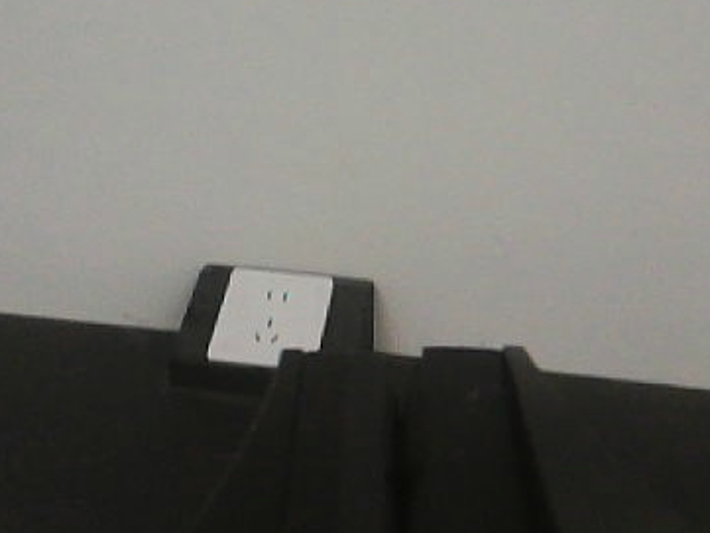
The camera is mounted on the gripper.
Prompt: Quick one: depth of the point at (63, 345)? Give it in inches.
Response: The point at (63, 345) sits about 32.9 inches away.

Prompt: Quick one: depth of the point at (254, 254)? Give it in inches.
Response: The point at (254, 254) sits about 32.6 inches away.

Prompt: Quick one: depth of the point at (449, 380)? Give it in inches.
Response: The point at (449, 380) sits about 4.4 inches away.

